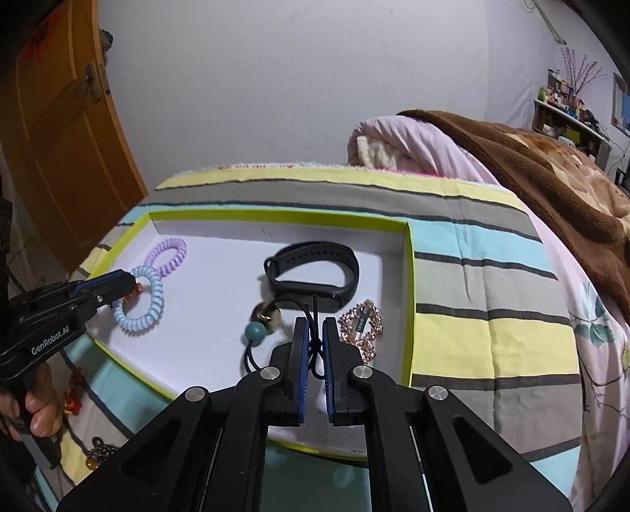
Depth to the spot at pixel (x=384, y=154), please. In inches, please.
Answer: 19.4 inches
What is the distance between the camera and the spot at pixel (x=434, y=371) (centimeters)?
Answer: 12.0 centimeters
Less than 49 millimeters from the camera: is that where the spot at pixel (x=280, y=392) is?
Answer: no
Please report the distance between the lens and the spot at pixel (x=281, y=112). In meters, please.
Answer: 1.006 meters
